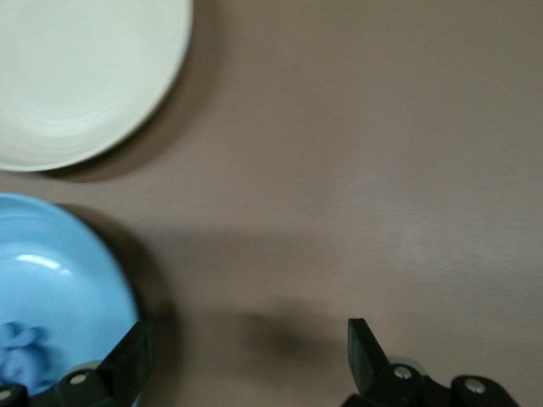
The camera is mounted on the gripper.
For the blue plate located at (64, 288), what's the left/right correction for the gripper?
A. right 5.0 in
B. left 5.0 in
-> B. left 5.0 in
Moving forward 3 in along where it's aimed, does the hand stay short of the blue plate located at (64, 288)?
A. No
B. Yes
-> A. No
